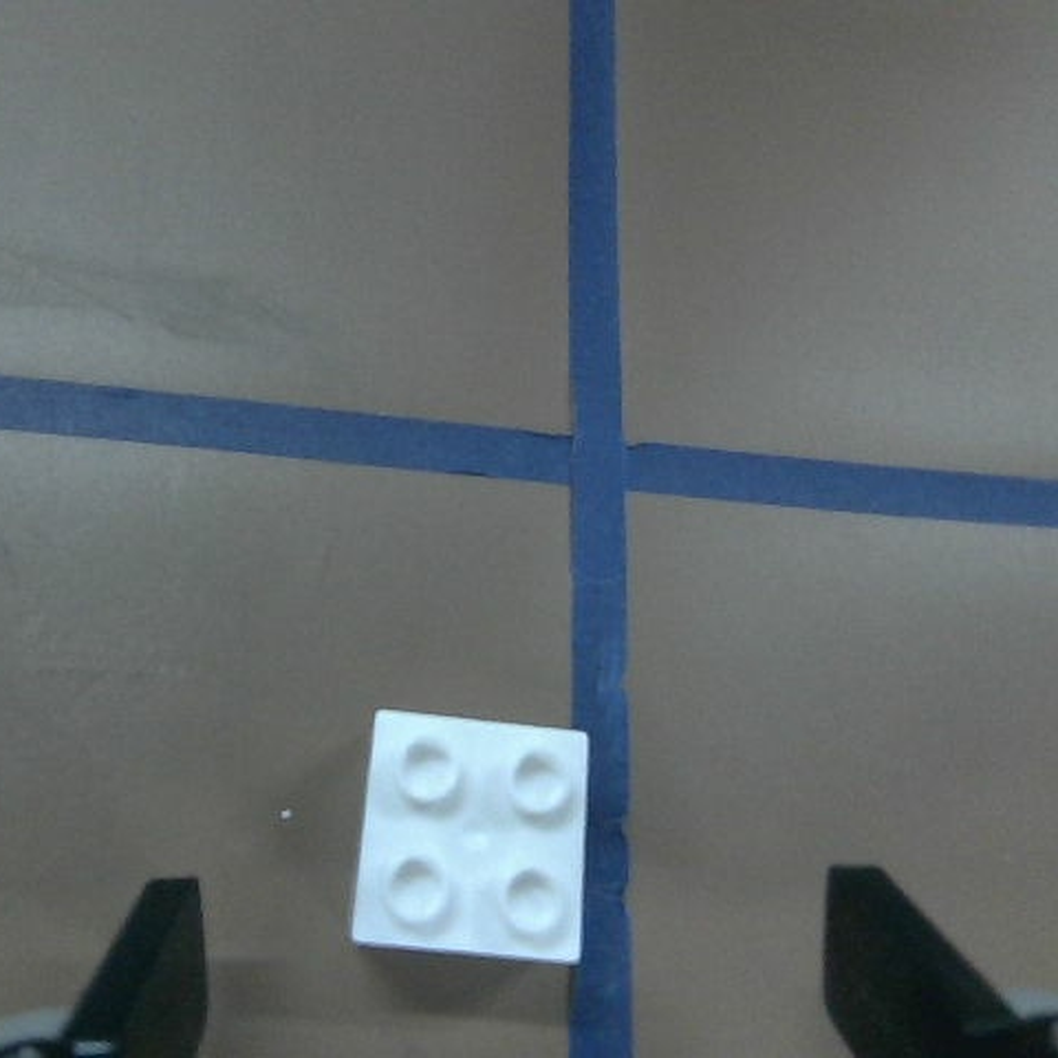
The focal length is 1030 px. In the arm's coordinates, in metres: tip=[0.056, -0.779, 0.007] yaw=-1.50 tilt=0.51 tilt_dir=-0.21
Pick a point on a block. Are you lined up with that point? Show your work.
Block: pixel (474, 803)
Going straight down, the gripper lands at: (507, 898)
Gap right in the picture ≈ -0.008 m
Gap up in the picture ≈ 0.013 m
Picture right, in the arm's axes = (cos(yaw), sin(yaw)) = (cos(-1.50), sin(-1.50)) = (0.071, -0.997)
Picture up, in the arm's axes = (-sin(yaw), cos(yaw)) = (0.997, 0.071)
Move = gap right × picture right + gap up × picture up = -0.008 × (0.071, -0.997) + 0.013 × (0.997, 0.071) = (0.012, 0.009) m
New position = tip + move = (0.056, -0.779) + (0.012, 0.009) = (0.068, -0.770) m
Distance to move = √(0.012² + 0.009²) = 0.015 m
Lined up (within 0.02 m)? 0.015 < 0.02, so yes
